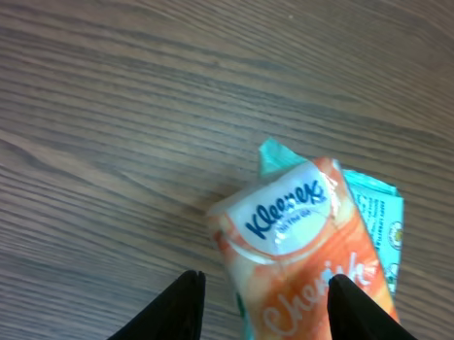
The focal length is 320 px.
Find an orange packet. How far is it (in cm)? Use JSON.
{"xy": [289, 233], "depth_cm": 10.6}
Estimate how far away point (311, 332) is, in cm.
10.8
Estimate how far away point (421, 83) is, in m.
0.288
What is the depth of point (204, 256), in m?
0.231
